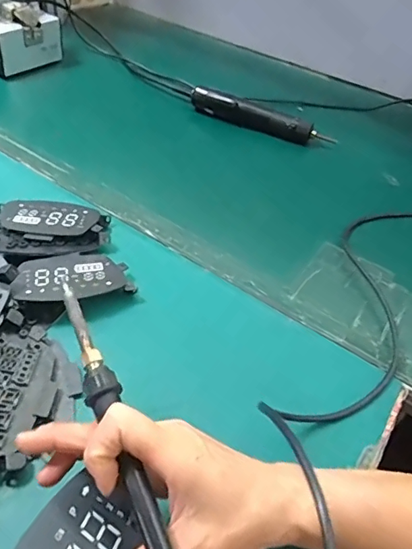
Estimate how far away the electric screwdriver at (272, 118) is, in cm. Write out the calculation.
Edge pixels: (191, 95), (336, 143)
Real size across the line of sight ≈ 23.9 cm
Apparent size = √((336 − 191)² + (143 − 95)²) = 153 px
Focal length ≈ 480 px
Distance = focal length × real size / apparent size = 480 × 23.9 / 153 = 75.0 cm
